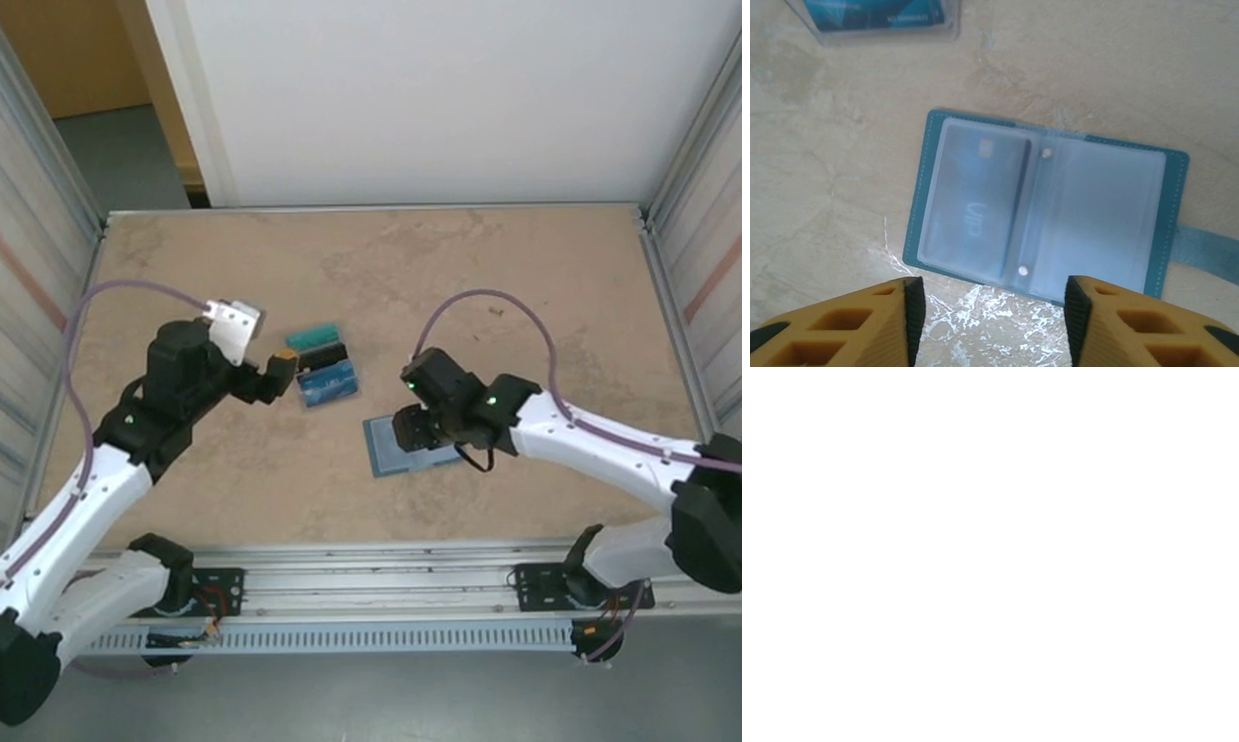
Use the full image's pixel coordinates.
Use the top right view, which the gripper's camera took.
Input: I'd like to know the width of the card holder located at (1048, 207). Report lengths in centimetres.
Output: about 10.3 centimeters
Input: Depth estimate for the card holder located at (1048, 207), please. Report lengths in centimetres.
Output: about 18.0 centimeters
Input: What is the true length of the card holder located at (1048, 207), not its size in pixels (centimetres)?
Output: about 16.0 centimeters
